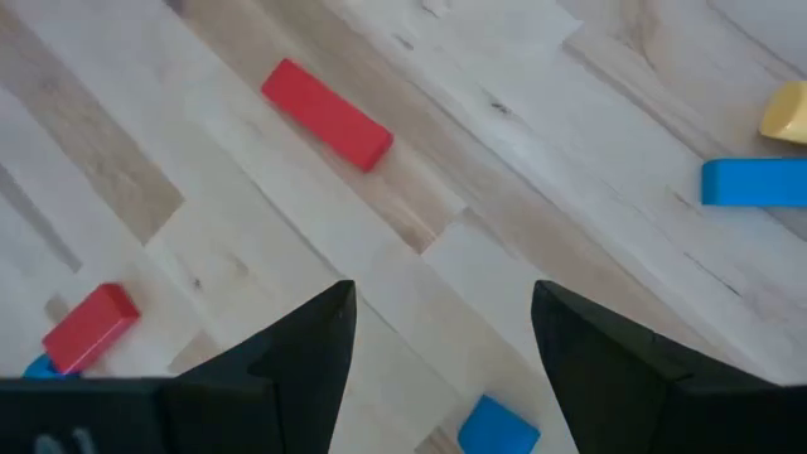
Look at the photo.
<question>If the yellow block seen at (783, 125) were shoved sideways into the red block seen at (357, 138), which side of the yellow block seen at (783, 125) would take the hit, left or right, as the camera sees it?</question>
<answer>Left</answer>
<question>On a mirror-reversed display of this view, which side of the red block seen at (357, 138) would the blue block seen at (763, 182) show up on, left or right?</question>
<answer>Left</answer>
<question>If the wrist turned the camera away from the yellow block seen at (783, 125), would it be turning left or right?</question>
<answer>Left</answer>
